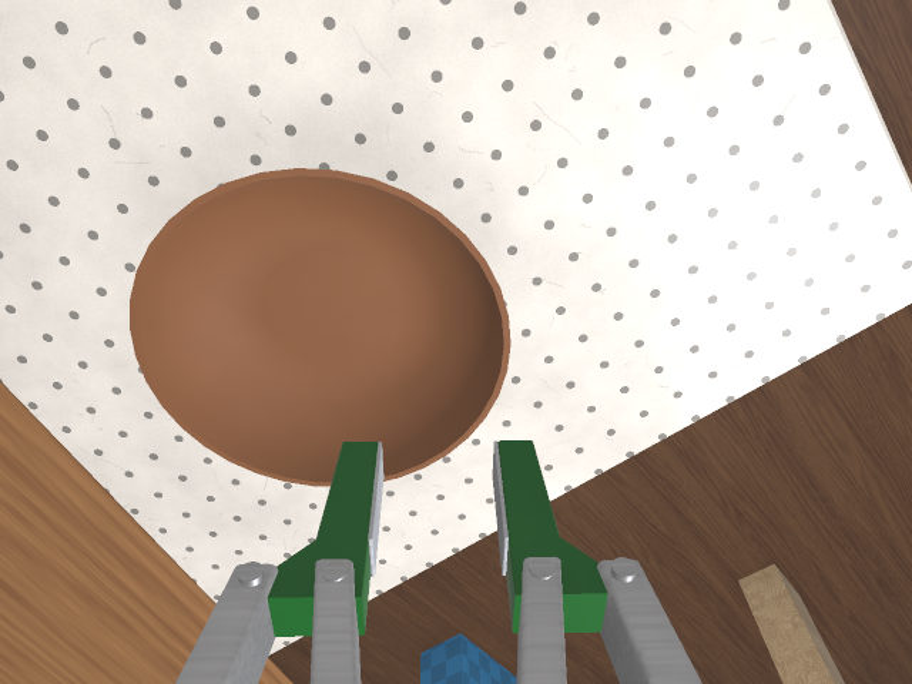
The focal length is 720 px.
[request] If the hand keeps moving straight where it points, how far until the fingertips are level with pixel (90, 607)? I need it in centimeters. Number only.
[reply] 17.6
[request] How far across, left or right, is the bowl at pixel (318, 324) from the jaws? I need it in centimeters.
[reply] left by 5.7
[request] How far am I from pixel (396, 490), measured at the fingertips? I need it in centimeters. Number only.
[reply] 24.9
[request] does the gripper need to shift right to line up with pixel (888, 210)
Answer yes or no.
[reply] Yes
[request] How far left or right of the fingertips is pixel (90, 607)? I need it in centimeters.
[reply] left by 22.2
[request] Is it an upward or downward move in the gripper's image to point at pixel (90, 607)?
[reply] down
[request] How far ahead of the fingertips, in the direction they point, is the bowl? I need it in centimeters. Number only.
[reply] 17.0
